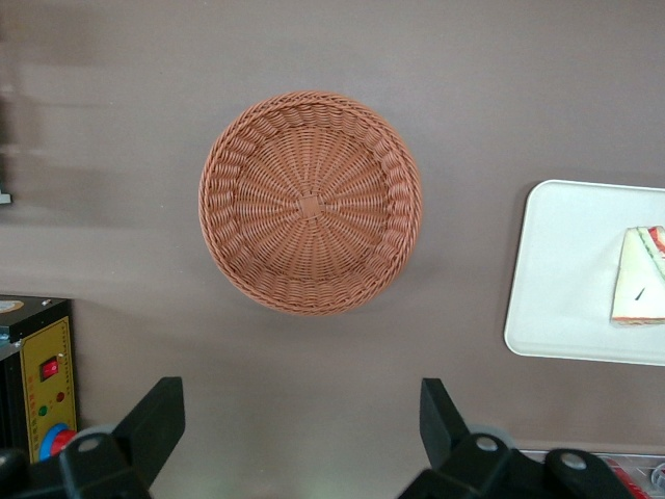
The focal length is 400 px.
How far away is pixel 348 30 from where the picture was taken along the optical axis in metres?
0.54

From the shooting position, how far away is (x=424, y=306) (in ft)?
2.00

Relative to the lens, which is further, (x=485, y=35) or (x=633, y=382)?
(x=633, y=382)

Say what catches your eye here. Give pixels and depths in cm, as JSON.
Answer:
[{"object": "sandwich", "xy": [639, 292], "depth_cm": 55.8}, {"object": "yellow panel", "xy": [36, 375], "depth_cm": 55.0}, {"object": "cream-beige tray", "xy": [566, 282], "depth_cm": 60.0}, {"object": "round reddish-brown wicker basket", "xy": [310, 203], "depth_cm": 57.0}]

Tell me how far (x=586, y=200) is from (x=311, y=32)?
1.485 feet

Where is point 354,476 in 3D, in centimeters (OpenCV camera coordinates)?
(3.2, 36.9, 66.8)

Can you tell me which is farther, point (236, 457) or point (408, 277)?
point (236, 457)

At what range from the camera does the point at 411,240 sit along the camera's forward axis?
1.752 ft

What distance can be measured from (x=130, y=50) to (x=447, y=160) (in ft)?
1.51

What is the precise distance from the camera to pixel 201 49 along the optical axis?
54.5cm

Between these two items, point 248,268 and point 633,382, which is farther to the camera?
point 633,382

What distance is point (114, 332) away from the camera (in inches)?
24.52

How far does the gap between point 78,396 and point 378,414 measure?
0.48 metres

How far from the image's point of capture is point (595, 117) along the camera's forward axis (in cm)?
55.7

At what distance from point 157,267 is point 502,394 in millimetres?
571

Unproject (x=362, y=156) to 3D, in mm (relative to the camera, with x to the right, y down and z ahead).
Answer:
(37, -136, 556)

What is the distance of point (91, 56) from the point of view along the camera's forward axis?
0.55 metres

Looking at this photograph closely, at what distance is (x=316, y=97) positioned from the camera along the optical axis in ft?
1.64
